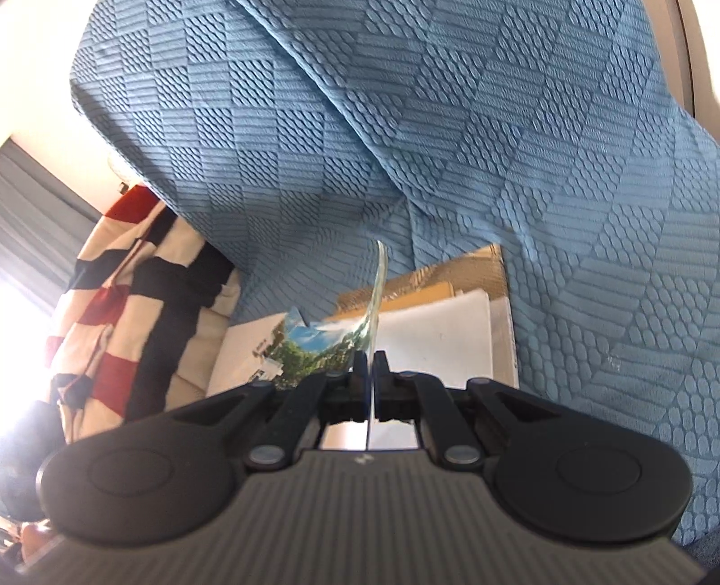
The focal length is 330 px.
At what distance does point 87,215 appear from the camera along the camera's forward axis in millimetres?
2499

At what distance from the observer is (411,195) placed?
363 mm

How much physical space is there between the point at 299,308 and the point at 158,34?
1.355 feet

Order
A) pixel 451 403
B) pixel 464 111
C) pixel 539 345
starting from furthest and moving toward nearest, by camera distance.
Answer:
1. pixel 464 111
2. pixel 539 345
3. pixel 451 403

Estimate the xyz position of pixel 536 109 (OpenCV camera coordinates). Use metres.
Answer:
(0.166, -0.167, 0.265)

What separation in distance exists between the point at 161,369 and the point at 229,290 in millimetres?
187

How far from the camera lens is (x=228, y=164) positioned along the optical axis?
1.357 feet

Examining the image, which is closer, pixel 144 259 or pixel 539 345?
pixel 539 345

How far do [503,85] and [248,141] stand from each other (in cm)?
30.4

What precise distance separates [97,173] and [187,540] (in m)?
3.38

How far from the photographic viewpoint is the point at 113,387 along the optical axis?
1.279ft

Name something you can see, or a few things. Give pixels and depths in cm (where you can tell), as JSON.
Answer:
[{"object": "thin booklet sheet", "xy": [375, 288]}, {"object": "brown envelope", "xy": [473, 269], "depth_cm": 28.4}, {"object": "white sheet", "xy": [441, 333], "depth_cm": 23.4}]

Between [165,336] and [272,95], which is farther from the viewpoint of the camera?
[165,336]

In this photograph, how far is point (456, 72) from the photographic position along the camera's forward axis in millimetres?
260

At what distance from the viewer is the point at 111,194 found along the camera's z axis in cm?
236.6

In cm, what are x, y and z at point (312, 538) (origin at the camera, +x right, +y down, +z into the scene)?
(-0.8, 3.8, 3.8)

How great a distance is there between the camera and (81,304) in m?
0.53

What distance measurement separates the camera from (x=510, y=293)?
10.04 inches
